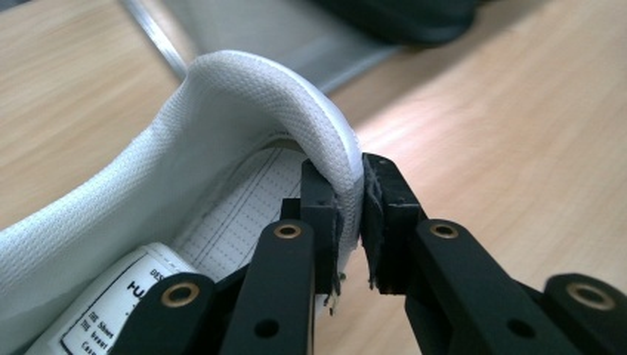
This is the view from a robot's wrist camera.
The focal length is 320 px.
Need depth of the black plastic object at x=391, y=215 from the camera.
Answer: 9.0 cm
